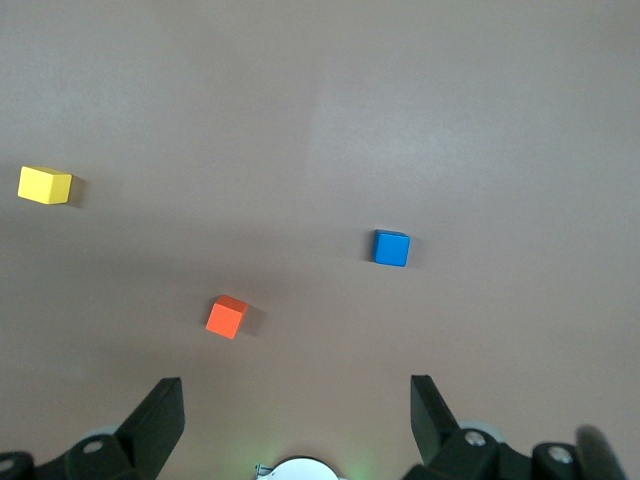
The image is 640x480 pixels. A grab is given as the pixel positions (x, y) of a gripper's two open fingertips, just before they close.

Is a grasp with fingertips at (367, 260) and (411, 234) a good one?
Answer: Yes

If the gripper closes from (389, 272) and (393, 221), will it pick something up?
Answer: Yes

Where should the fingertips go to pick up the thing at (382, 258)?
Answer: [[367, 244], [410, 249]]

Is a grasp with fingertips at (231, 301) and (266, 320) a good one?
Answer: No

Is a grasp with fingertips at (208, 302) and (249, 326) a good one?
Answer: Yes

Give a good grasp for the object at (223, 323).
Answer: [[209, 307], [248, 322]]

